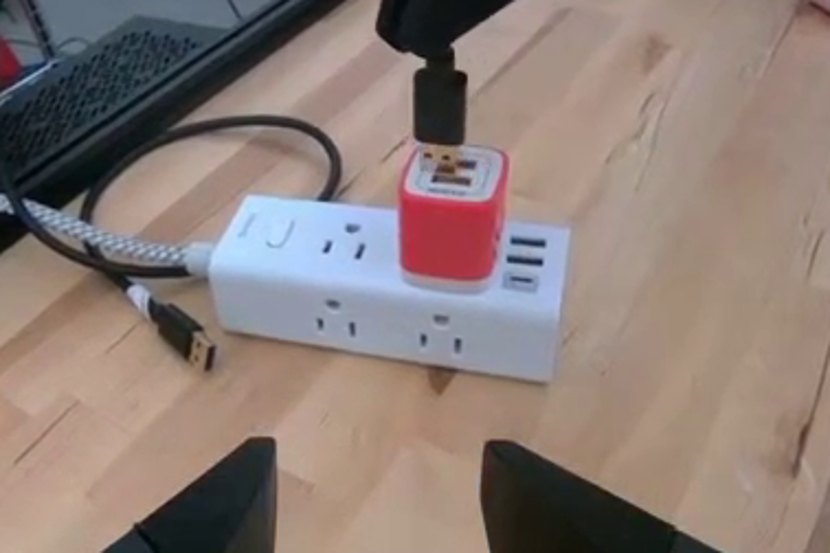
Q1. Pushing the loose USB plug @ (187, 343) rightward: does that bring it nearer the image centre?
A. yes
B. no
A1. A. yes

Q2. In a Cartesian frame with y pointing up over the image, would subtracting the y of the red USB charger @ (457, 216) from the y of the loose USB plug @ (187, 343) give a positive or negative number?
A. negative
B. positive
A2. A. negative

Q3. If the loose USB plug @ (187, 343) rolls and bumps the black USB plug @ (440, 102), does the black USB plug @ (440, 102) get pushed left or right as the camera sees it?
A. right
B. left
A3. A. right

